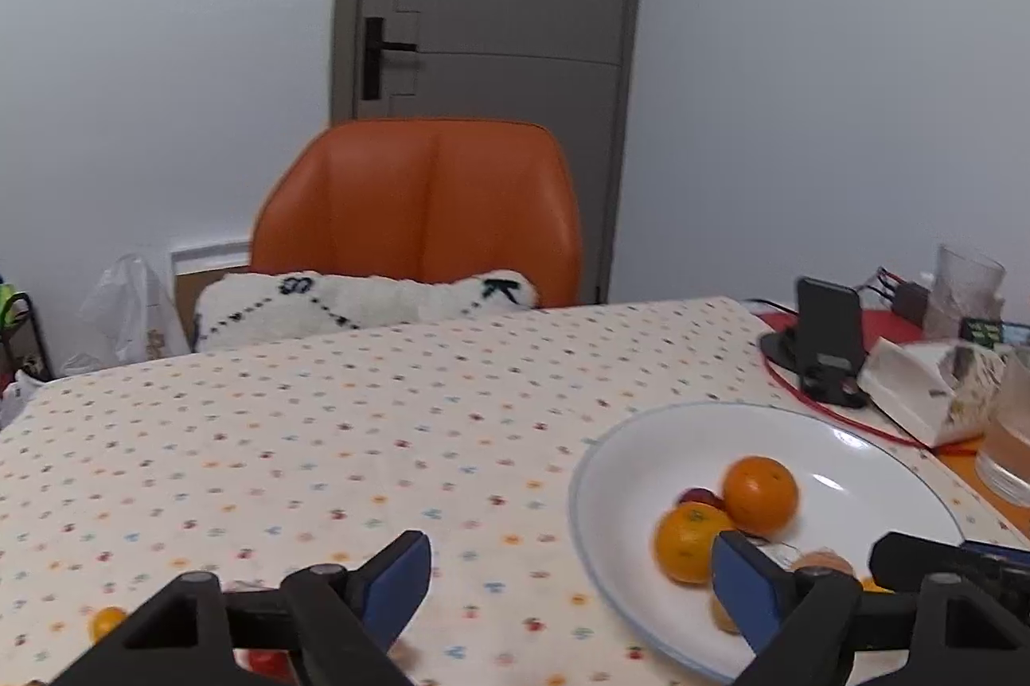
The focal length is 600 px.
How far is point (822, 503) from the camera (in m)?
0.321
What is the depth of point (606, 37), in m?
1.551
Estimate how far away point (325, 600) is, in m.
0.087
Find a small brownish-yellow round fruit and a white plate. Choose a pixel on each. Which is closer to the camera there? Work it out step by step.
Small brownish-yellow round fruit: pixel (688, 531), depth ≈ 25.9 cm
White plate: pixel (860, 495), depth ≈ 31.7 cm
Comparison: 25.9 < 31.7
Answer: small brownish-yellow round fruit
